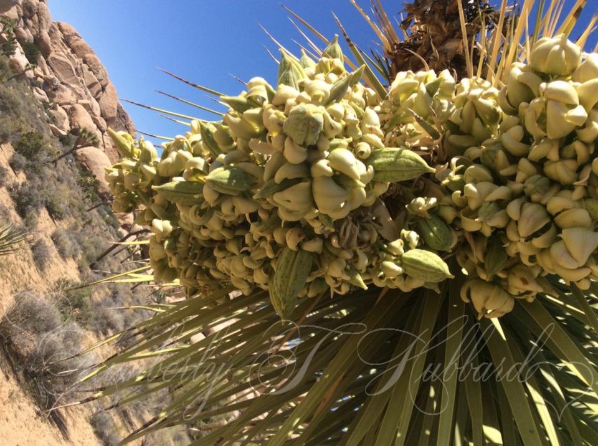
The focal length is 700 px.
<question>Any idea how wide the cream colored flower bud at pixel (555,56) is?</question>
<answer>0.048 m</answer>
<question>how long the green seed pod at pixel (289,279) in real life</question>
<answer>0.065 m</answer>
